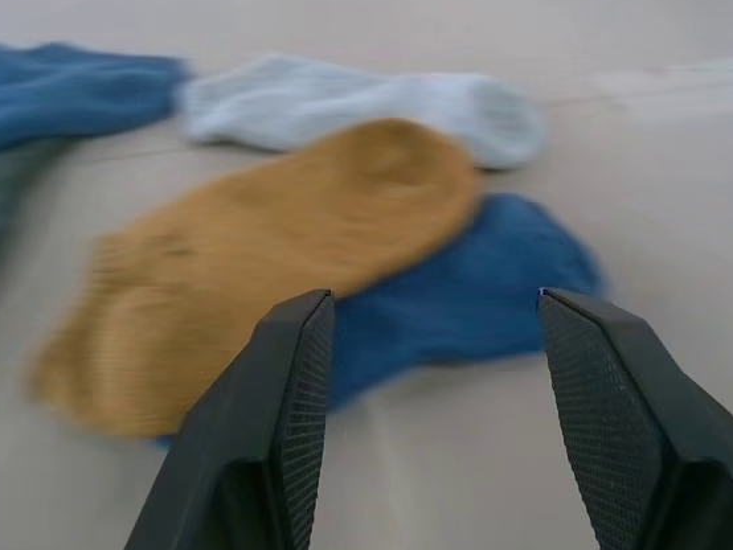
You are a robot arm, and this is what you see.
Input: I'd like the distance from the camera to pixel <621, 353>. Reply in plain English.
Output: The distance from the camera to pixel <621, 353> is 0.071 m.
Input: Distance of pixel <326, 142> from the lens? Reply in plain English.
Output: From the viewpoint of this photo, pixel <326, 142> is 0.212 m away.
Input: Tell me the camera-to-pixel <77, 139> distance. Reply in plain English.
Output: Looking through the camera, pixel <77, 139> is about 0.237 m away.
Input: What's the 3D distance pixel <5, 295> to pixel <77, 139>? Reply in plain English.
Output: Between pixel <5, 295> and pixel <77, 139>, the distance is 0.096 m.
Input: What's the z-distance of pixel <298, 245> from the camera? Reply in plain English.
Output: The range from the camera to pixel <298, 245> is 0.176 m.
